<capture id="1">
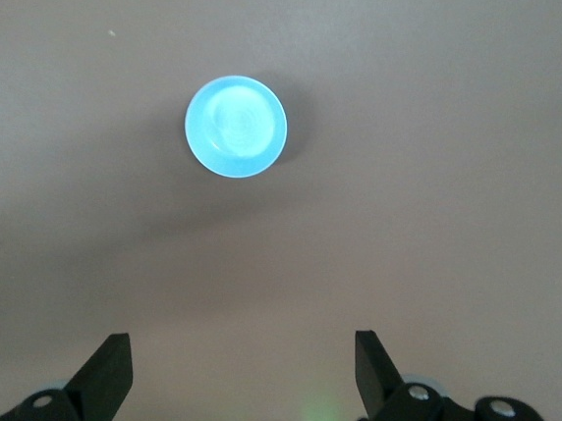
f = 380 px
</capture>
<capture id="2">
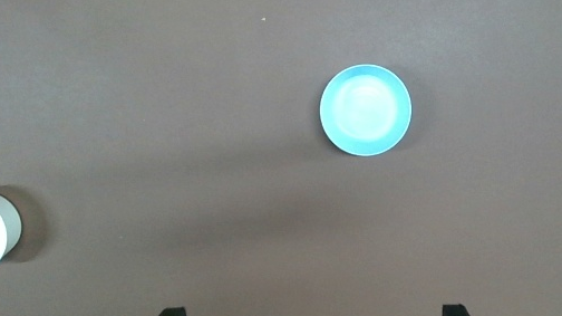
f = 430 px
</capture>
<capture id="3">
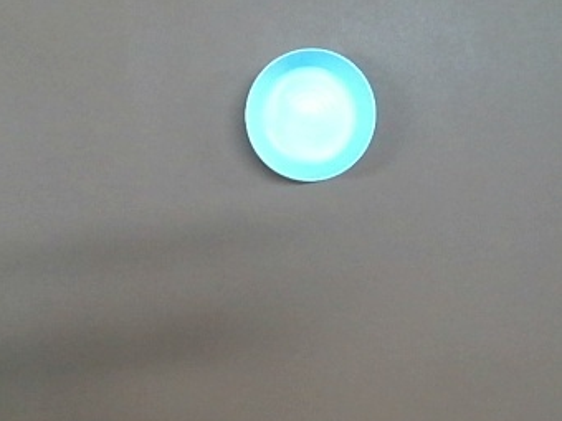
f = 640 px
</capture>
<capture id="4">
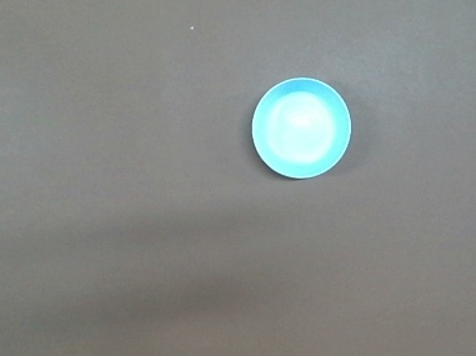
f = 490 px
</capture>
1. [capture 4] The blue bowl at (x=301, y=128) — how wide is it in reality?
12.3 cm
